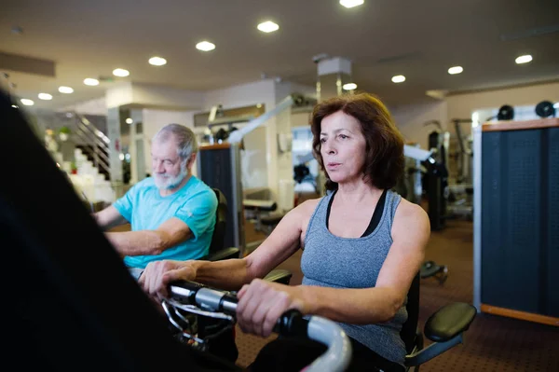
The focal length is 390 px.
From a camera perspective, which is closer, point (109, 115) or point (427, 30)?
point (427, 30)

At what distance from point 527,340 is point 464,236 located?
123 inches

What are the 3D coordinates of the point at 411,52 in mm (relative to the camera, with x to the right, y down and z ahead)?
(1841, -1860, 5406)

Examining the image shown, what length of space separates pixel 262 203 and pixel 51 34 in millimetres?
3359

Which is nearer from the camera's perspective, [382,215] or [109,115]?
[382,215]

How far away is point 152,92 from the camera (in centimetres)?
716

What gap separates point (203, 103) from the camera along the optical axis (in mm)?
8195

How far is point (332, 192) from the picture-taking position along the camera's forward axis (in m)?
1.36

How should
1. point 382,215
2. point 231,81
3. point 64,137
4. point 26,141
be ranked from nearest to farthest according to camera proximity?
point 26,141 < point 382,215 < point 231,81 < point 64,137

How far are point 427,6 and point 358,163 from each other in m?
3.18

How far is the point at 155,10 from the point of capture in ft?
11.8

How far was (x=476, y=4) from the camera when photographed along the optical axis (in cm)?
371

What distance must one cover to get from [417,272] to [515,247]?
1810mm

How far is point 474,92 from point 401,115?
1930 millimetres

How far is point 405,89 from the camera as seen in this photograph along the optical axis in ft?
27.9

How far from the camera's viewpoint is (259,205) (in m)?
5.79

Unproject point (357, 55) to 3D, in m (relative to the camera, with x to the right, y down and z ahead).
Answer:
(1.10, -1.84, 5.47)

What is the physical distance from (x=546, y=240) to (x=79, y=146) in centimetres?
1034

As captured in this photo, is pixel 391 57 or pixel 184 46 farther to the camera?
pixel 391 57

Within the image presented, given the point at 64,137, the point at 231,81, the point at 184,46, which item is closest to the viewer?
the point at 184,46

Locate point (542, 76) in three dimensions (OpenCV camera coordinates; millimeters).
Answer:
(5308, -2198, 7809)

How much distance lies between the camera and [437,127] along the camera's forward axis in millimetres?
9852

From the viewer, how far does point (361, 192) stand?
127 cm
